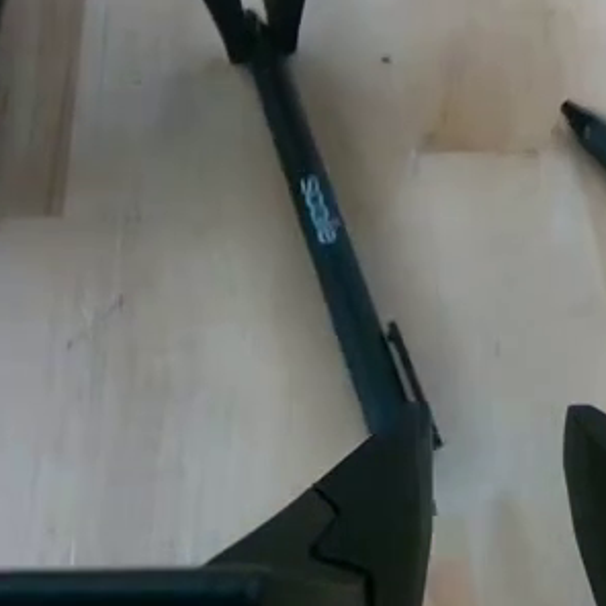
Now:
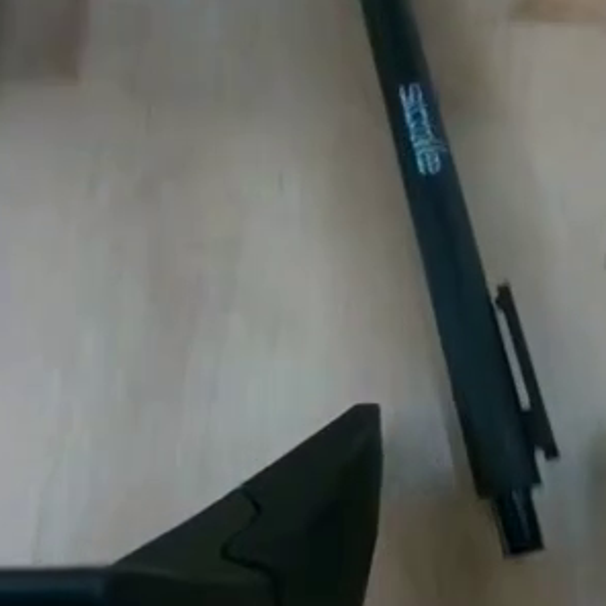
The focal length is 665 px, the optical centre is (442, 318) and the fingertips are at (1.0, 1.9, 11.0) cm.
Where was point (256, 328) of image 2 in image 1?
[215, 415]
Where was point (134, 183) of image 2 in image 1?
[108, 297]
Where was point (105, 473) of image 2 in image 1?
[90, 544]
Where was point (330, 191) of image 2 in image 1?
[269, 294]
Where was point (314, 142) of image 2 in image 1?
[248, 251]
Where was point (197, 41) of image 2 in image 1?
[157, 174]
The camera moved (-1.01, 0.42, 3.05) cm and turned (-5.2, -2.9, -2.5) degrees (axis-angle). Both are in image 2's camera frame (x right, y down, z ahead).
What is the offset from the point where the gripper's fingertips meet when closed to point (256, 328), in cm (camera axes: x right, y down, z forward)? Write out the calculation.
Match in image 1: (215, 415)
Lens distortion: small
With the camera's turn undone = (215, 415) rotated by (5.2, 2.9, 2.5) degrees = (251, 344)
Disparity in y = 344 − 328 = 16 px
Pixels from centre = 344 − 318 = 26 px
Depth = (focal length × move down − pixels from centre × move ahead) ÷ disparity = (665 × 0.42 − 26 × 3.05) ÷ 16 = (279.3 − 79.3) ÷ 16 = 200 ÷ 16 = 12.5 cm
Right of the camera = (x − centre x) × depth ÷ focal length = (256 − 442) × 12.5 ÷ 665 = -3.5 cm
Down from the camera = (y − centre y) × depth ÷ focal length = (328 − 318) × 12.5 ÷ 665 = 0.2 cm
From the fingertips = (right, down, depth) − fingertips = (-3.5, 0.2, 12.5) − (1.0, 1.9, 11.0) = (-4.5, -1.7, 1.5) cm
Would the fingertips close on that exact spot? no
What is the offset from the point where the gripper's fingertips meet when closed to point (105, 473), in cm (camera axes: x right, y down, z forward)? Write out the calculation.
Match in image 1: (90, 544)
Lens distortion: small
With the camera's turn undone = (90, 544) rotated by (5.2, 2.9, 2.5) degrees = (132, 460)
Disparity in x = 132 − 105 = 27 px
Pixels from centre = 132 − 442 = -310 px
Depth = (focal length × move right − pixels from centre × move ahead) ÷ disparity = (665 × (-1.01) − (-310) × 3.05) ÷ 27 = (-671.65 − (-945.5)) ÷ 27 = 273.85 ÷ 27 = 10.1 cm
Right of the camera = (x − centre x) × depth ÷ focal length = (105 − 442) × 10.1 ÷ 665 = -5.1 cm
Down from the camera = (y − centre y) × depth ÷ focal length = (473 − 318) × 10.1 ÷ 665 = 2.4 cm
From the fingertips = (right, down, depth) − fingertips = (-5.1, 2.4, 10.1) − (1.0, 1.9, 11.0) = (-6.1, 0.5, -0.9) cm
Would the fingertips close on that exact spot? no
